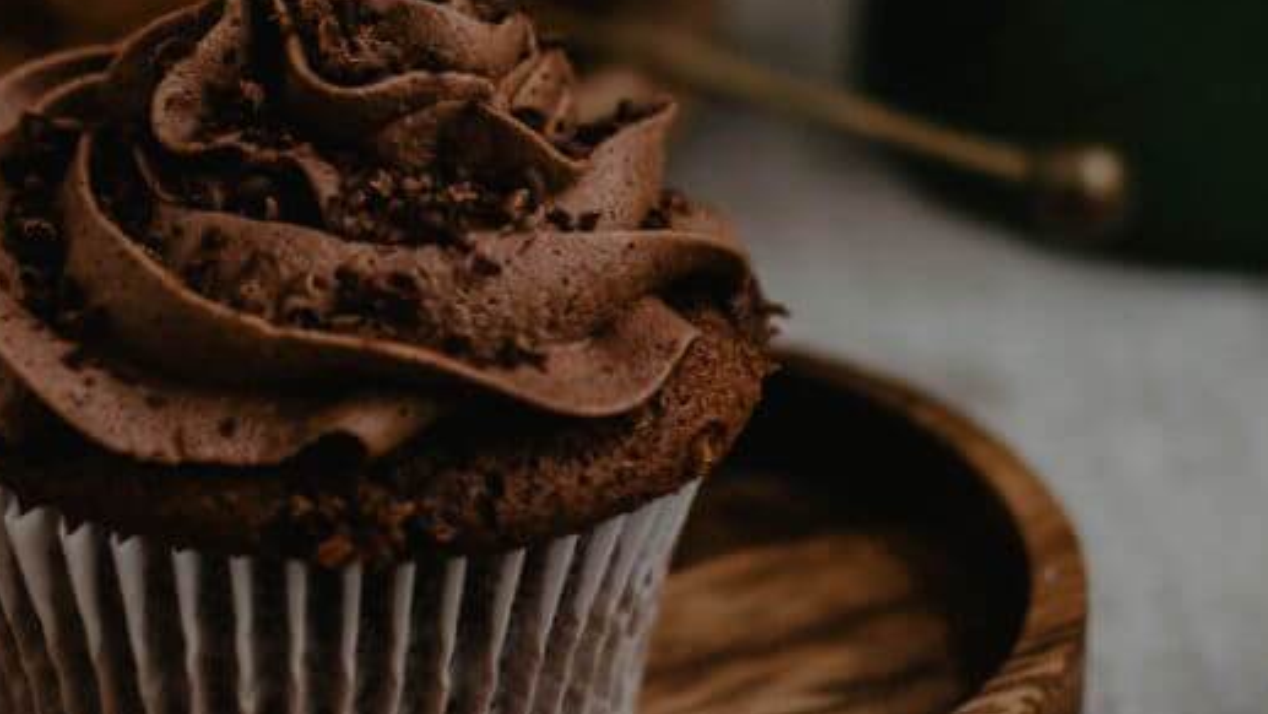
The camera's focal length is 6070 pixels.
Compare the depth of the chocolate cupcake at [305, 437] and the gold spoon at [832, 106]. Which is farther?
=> gold spoon
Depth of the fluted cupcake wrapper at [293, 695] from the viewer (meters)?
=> 0.491
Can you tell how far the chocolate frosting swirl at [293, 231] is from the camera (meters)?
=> 0.484
